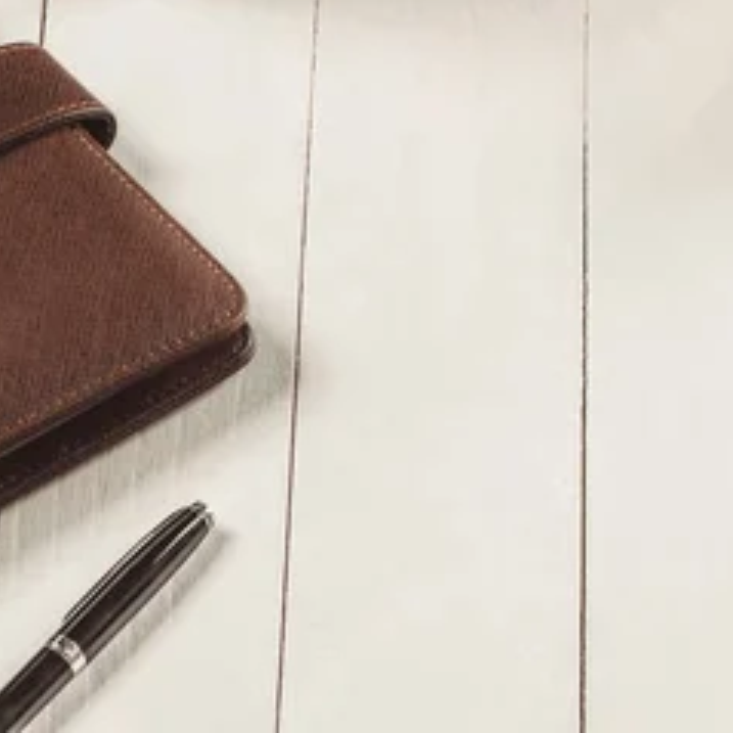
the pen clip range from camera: 91.4 centimetres.
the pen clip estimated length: 4.2 centimetres.
